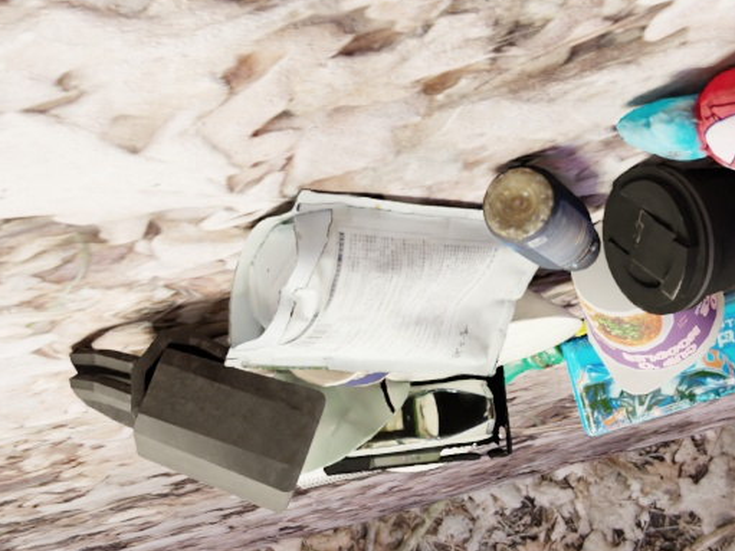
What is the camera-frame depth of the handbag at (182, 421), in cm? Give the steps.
Edge pixels: (70, 356), (308, 454)
Real span parallel to the image plane ≈ 20.3 cm
Span in the image = sqrt((308 - 70)^2 + (454 - 356)^2) = 257 px
Focal length ≈ 1320 px
Distance from the camera = focal length * real span / span in the image = 1320 * 20.3 / 257 = 104.3 cm
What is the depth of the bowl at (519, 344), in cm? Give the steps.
Edge pixels: (387, 374), (582, 321)
Real span parallel to the image plane ≈ 17.6 cm
Span in the image = sqrt((582 - 387)^2 + (374 - 321)^2) = 202 px
Distance from the camera = focal length * real span / span in the image = 1320 * 17.6 / 202 = 115.0 cm
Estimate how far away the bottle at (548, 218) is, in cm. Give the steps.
Edge pixels: (495, 177), (590, 266)
Real span parallel to the image plane ≈ 9.0 cm
Span in the image = sqrt((590 - 495)^2 + (266 - 177)^2) = 130 px
Distance from the camera = focal length * real span / span in the image = 1320 * 9.0 / 130 = 91.4 cm
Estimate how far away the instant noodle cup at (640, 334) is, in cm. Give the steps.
Edge pixels: (571, 274), (719, 332)
Real span parallel to the image plane ≈ 13.0 cm
Span in the image = sqrt((719 - 571)^2 + (332 - 274)^2) = 159 px
Distance from the camera = focal length * real span / span in the image = 1320 * 13.0 / 159 = 107.9 cm
